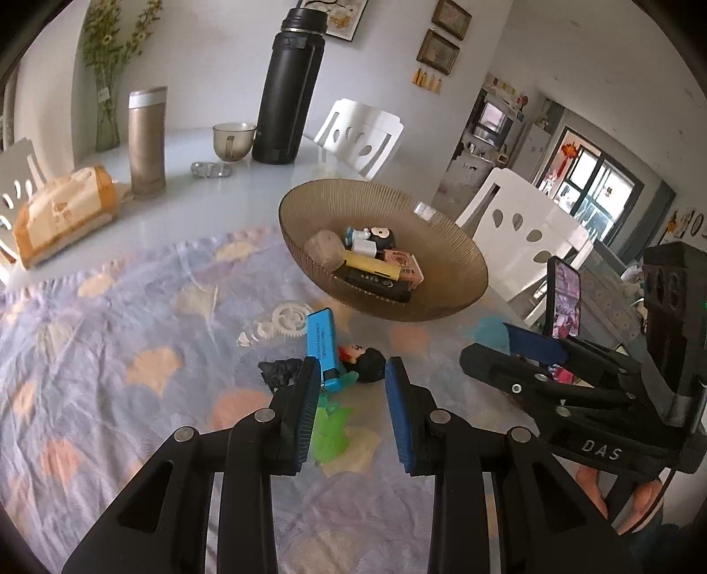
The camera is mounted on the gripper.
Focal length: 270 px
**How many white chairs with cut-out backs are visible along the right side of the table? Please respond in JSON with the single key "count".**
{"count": 2}

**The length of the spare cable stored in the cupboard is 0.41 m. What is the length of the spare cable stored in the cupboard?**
It is 0.41 m.

**does the camera sit more than 10 centimeters from the point at 295,266
Answer yes or no.**
Yes

**How far is the amber ribbed bowl at 460,260 from where the picture was taken in cm?**
35.5 centimeters

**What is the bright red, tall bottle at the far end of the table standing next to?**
The tall bottle is black rather than red, and it stands next to a cup.

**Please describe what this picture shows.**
The picture shows a black gripper before a table with a patterned cloth, on which a ribbed bowl of small items and several other small objects rest, with chairs and a room beyond.

**What's the z-distance of the dark-haired doll at 369,364 from the camera in cm?**
22.2 centimeters

